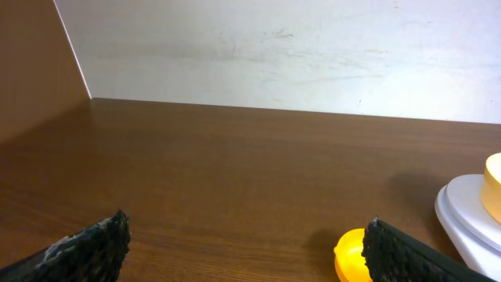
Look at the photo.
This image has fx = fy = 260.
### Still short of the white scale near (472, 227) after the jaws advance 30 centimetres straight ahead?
No

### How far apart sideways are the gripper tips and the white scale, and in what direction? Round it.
Right: 23 centimetres

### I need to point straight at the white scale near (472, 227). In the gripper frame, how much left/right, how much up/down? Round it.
Right: 23 centimetres, down: 13 centimetres

